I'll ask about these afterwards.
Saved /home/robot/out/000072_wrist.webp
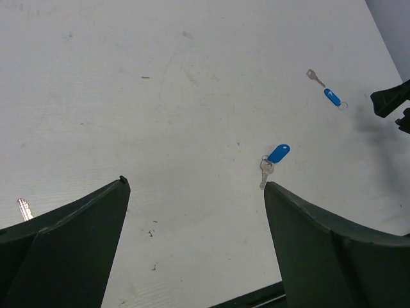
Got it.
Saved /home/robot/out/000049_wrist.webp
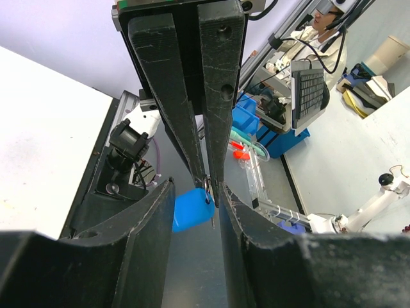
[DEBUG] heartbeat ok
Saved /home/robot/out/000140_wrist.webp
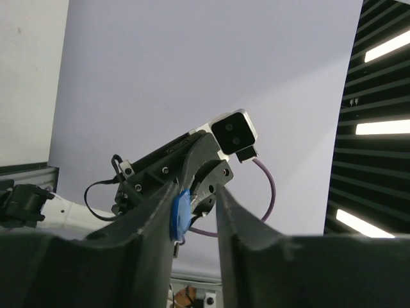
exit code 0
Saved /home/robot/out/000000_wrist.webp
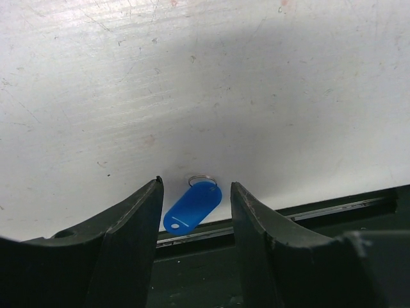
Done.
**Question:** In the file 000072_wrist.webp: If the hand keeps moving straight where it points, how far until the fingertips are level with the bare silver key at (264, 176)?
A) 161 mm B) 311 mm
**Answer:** A) 161 mm

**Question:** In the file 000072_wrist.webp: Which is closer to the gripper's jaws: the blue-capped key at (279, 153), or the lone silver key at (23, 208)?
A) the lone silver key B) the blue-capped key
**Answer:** A) the lone silver key

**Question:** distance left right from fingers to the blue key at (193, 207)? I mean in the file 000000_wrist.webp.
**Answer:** Left by 2 mm

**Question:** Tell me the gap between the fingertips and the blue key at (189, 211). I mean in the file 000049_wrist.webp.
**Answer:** 19 mm

